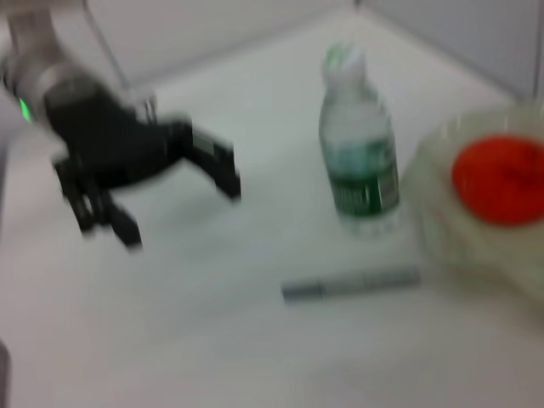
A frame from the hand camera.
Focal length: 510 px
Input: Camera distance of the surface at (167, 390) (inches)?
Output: Around 15.9 inches.
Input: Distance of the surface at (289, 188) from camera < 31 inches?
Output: Yes
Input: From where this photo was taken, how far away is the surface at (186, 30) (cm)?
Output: The surface at (186, 30) sits about 80.8 centimeters away.
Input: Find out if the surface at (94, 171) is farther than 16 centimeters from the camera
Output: Yes
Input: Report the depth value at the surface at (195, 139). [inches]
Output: 15.0 inches from the camera.
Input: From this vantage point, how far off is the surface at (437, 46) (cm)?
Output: It's 68.5 centimeters away.
